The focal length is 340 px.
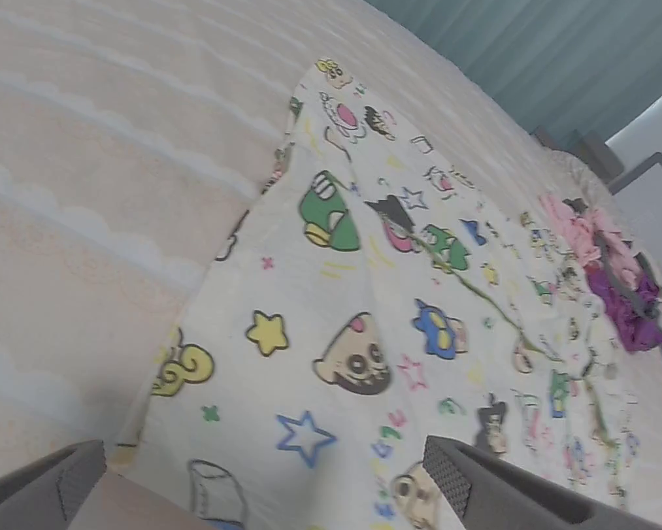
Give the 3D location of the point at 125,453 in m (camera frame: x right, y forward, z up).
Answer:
(-0.070, 0.094, -0.068)

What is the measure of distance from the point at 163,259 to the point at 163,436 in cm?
8.1

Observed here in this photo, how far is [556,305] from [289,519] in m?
0.39

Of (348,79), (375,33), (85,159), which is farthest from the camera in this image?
(375,33)

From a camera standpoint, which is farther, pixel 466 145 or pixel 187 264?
pixel 466 145

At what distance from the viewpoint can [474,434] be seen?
0.20m

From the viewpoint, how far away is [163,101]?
0.672ft

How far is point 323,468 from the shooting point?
0.13 meters

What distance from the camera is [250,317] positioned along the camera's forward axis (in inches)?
6.01

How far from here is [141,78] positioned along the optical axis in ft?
0.68

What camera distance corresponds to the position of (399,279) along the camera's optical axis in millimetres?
232

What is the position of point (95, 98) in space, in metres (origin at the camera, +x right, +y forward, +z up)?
(-0.148, 0.173, 0.113)

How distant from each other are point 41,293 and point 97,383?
0.04 m

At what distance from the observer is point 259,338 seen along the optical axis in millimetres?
150

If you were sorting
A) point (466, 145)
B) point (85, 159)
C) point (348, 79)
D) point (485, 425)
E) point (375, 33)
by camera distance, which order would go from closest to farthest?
1. point (85, 159)
2. point (485, 425)
3. point (348, 79)
4. point (466, 145)
5. point (375, 33)

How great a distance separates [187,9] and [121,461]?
0.43m

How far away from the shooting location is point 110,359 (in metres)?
0.11

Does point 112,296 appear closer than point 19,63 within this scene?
Yes

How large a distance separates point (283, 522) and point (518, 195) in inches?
24.67

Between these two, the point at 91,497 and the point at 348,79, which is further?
the point at 348,79

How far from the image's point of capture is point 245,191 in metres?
0.20

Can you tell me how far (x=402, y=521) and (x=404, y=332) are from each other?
0.348ft

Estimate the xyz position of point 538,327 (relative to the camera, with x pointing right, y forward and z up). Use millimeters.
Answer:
(221, 336, -62)
